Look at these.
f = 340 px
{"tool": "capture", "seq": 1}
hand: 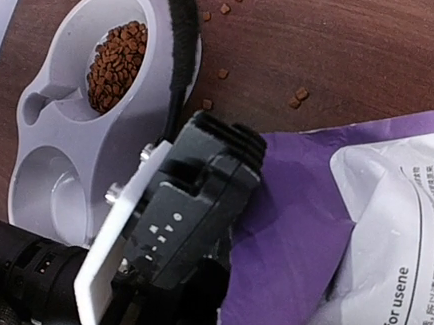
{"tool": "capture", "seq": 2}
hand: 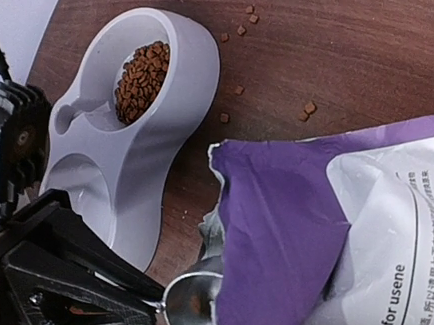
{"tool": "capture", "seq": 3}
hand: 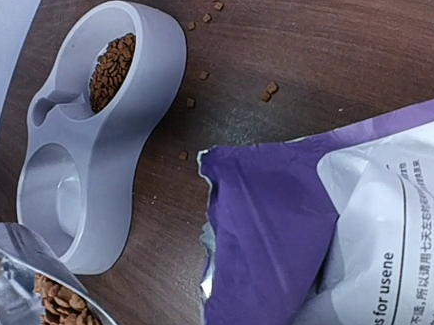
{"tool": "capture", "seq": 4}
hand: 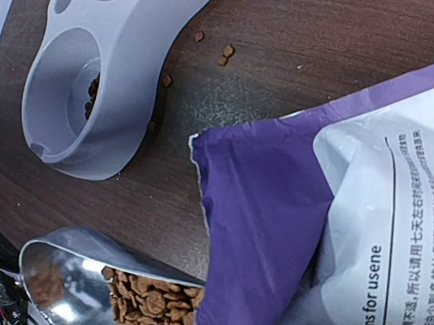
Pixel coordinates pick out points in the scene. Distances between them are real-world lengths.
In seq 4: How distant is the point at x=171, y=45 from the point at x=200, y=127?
0.085 metres
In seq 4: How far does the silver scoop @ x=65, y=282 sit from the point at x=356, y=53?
0.225 metres
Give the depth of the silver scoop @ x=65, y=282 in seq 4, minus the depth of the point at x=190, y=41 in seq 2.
-0.162 metres
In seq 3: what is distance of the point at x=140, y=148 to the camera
0.334 metres
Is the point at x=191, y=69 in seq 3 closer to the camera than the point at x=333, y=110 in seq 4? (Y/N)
N
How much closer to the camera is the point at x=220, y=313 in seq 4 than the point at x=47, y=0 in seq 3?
0.415 metres
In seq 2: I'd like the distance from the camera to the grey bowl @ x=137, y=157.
0.301 metres
